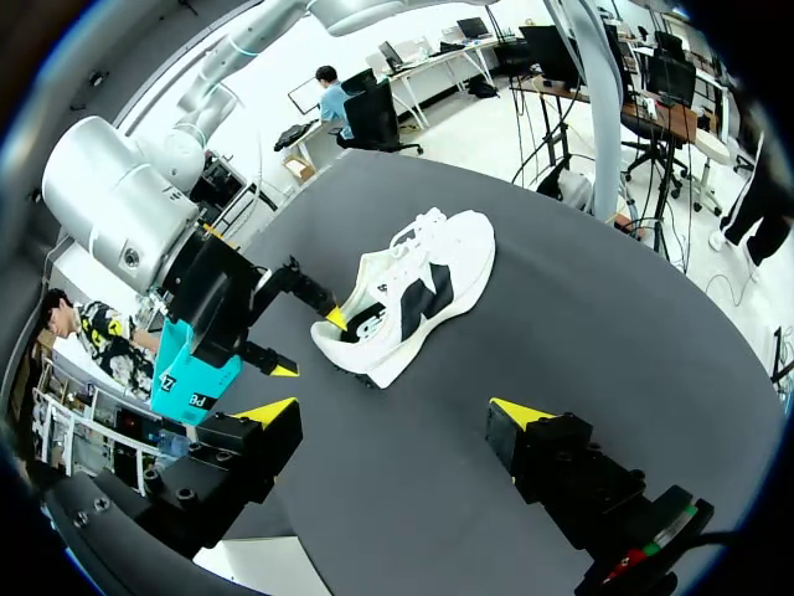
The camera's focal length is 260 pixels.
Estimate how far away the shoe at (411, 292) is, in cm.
32.9
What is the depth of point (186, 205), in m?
0.15
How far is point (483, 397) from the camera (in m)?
0.28
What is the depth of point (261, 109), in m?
2.08
